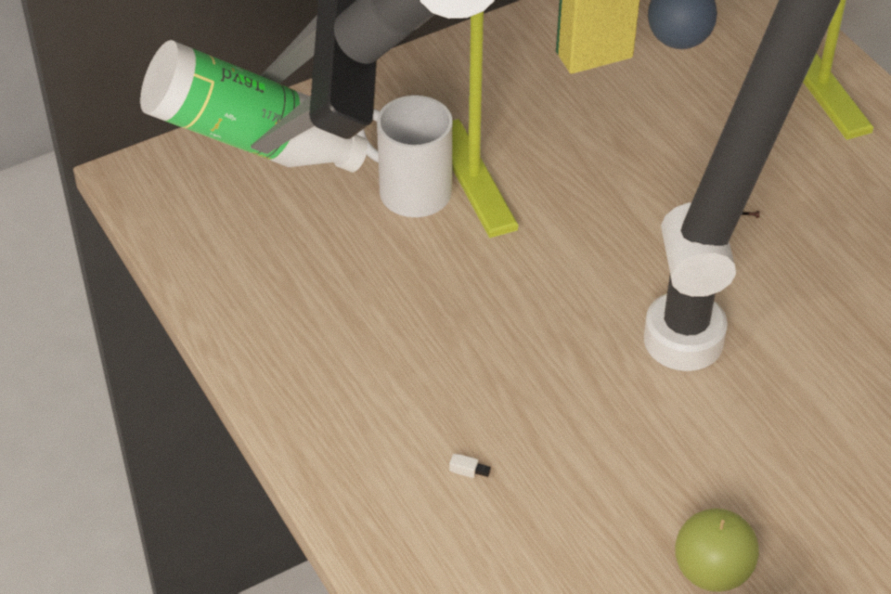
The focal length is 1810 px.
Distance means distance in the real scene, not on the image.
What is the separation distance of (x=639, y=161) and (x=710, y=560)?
511 millimetres

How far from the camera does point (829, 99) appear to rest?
1.87 m

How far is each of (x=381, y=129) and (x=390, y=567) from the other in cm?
43.9

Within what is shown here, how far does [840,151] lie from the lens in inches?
72.25

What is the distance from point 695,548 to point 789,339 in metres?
0.29

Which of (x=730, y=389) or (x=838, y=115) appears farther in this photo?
(x=838, y=115)

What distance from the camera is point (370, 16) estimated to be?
127.4cm

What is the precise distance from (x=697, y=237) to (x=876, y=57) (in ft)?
6.06

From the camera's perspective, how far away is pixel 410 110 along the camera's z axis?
1760 mm

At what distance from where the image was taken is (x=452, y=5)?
1224mm

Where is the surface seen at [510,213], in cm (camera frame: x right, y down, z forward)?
(6.3, -8.2, 176.1)

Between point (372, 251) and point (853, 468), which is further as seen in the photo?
point (372, 251)

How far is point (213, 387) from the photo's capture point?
1632 millimetres

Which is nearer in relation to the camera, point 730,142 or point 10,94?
point 730,142

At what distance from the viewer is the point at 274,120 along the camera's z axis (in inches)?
54.95

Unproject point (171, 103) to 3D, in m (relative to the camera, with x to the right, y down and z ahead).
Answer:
(-0.206, -0.145, 1.359)

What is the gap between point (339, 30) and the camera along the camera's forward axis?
1302mm

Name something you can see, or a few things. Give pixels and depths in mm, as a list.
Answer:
- bottle [237,108]: 1379 mm
